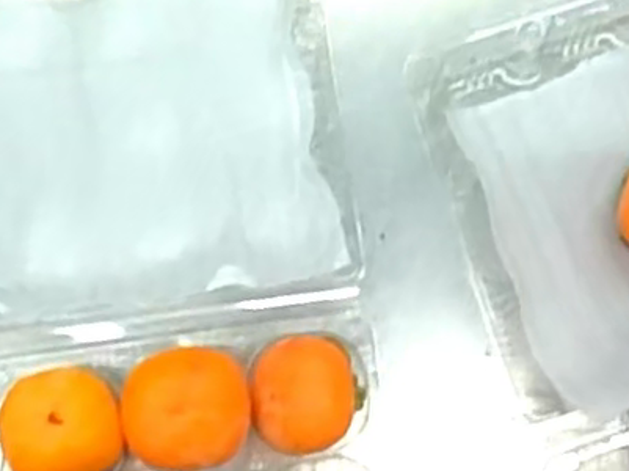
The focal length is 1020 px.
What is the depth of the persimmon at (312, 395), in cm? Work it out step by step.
Edges: (304, 334), (304, 455)
Real span ≈ 5.3 cm
Span in the image = 455 - 334 = 121 px
Depth = focal length · real span / span in the image = 1020 · 5.3 / 121 = 44.7 cm
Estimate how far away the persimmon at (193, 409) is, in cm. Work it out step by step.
Edges: (119, 409), (251, 409)
Real span ≈ 5.7 cm
Span in the image = 251 - 119 = 132 px
Depth = focal length · real span / span in the image = 1020 · 5.7 / 132 = 44.0 cm
